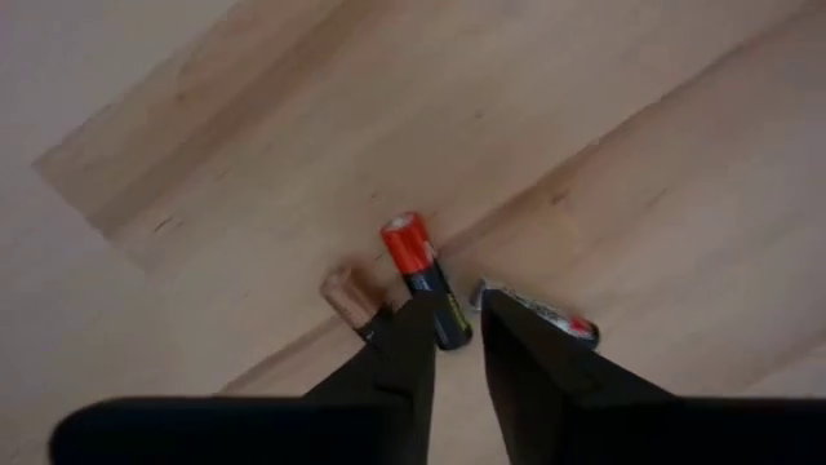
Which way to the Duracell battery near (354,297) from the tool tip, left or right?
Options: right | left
left
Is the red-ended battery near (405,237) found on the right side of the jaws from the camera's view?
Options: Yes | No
No
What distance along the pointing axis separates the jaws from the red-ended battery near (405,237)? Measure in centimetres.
2.5 centimetres.
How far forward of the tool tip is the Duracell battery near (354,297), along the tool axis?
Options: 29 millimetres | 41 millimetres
29 millimetres
